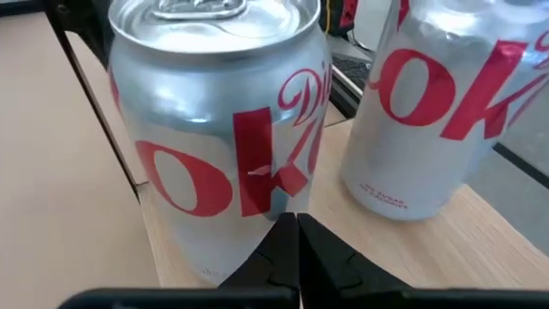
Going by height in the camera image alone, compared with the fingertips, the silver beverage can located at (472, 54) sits higher.
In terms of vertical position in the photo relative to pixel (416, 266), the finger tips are further up.
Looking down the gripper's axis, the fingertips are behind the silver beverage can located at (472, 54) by 1.2 cm.
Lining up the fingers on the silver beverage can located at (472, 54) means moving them 5.6 cm right and 5.7 cm up.
